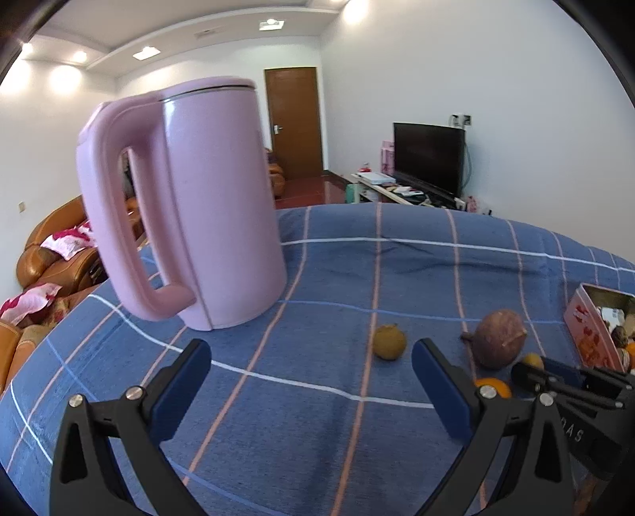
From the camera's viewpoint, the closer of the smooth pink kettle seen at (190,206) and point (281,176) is the smooth pink kettle seen at (190,206).
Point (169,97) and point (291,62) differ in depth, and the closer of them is point (169,97).
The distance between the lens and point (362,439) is 12.4 cm.
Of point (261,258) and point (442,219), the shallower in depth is point (261,258).
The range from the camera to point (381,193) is 179.6 cm.
